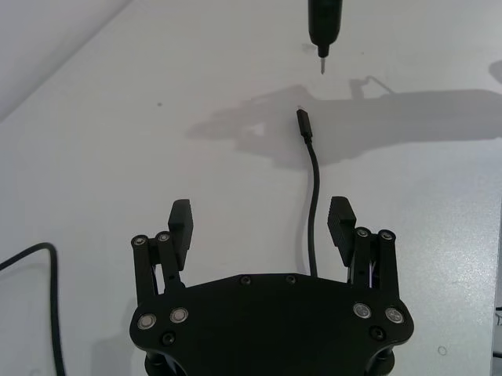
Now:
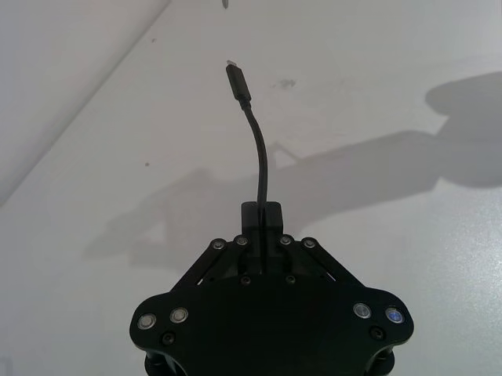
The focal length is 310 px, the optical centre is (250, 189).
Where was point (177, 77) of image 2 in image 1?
[198, 26]
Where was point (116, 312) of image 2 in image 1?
[126, 239]
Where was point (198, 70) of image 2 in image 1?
[220, 22]
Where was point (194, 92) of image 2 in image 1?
[215, 42]
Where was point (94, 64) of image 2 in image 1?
out of view
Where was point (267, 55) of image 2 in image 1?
[294, 17]
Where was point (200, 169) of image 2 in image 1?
[219, 116]
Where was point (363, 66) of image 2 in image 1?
[388, 42]
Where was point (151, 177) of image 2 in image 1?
[167, 117]
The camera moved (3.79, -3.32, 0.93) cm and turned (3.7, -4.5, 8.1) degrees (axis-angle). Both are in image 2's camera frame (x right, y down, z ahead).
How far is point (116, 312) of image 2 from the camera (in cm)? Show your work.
Match in image 1: (126, 239)
Lens distortion: small
Corrected for the turn = (126, 239) rotated by (-3.7, 4.5, -8.1) degrees = (161, 273)
Shift in x = 161 - 116 = 45 px
Pixels from centre = 161 - 250 = -89 px
Depth = (focal length * move right - pixels from centre * move ahead) / shift = (310 * 3.79 - (-89) * 0.93) / 45 = (1174.9 - (-82.77)) / 45 = 1257.67 / 45 = 27.9 cm
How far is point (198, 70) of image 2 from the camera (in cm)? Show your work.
Match in image 1: (220, 22)
Lens distortion: small
Corrected for the turn = (220, 22) rotated by (-3.7, 4.5, -8.1) degrees = (224, 52)
Shift in x = 224 - 198 = 26 px
Pixels from centre = 224 - 250 = -26 px
Depth = (focal length * move right - pixels from centre * move ahead) / shift = (310 * 3.79 - (-26) * 0.93) / 26 = (1174.9 - (-24.18)) / 26 = 1199.08 / 26 = 46.1 cm
